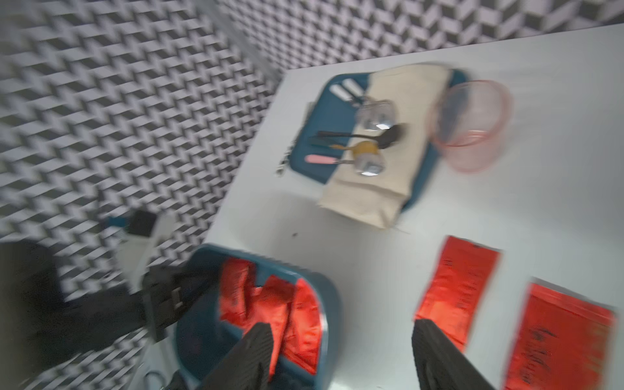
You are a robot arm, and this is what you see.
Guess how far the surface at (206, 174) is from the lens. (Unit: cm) It's roughly 66.3cm from the lens.
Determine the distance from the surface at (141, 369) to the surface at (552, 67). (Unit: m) Around 0.975m.
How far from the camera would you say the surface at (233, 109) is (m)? Somewhere near 0.680m.
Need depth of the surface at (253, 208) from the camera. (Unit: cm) About 49.5cm.
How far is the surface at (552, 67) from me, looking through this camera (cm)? 27.7cm from the camera.
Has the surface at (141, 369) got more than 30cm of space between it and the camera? yes
